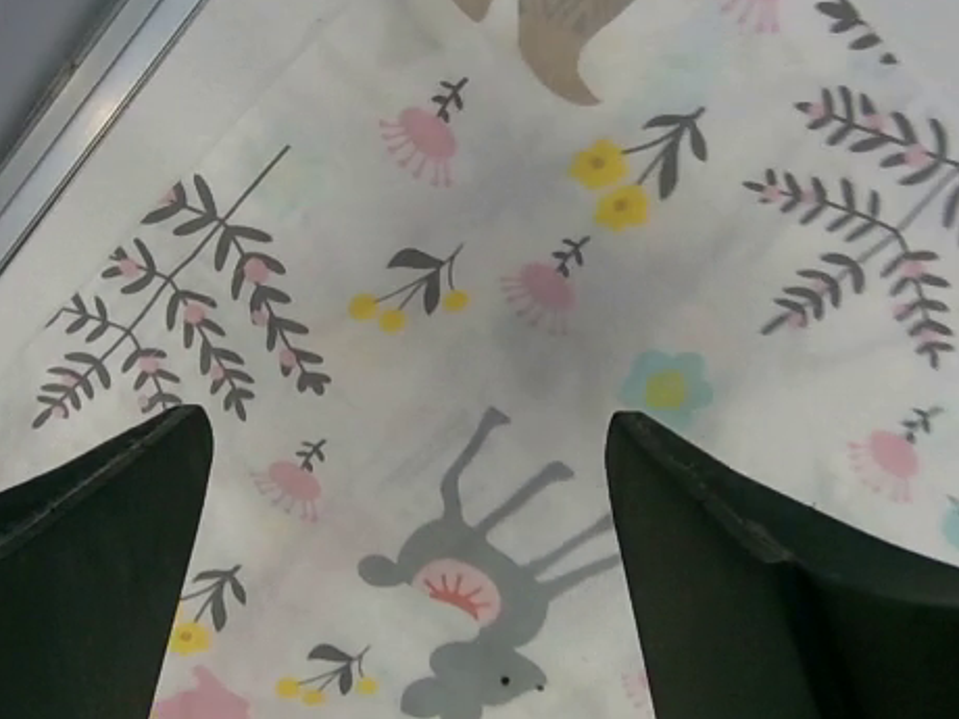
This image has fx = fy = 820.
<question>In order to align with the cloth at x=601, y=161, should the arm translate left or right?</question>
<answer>right</answer>
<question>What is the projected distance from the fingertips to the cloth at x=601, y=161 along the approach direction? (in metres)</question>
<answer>~0.094 m</answer>
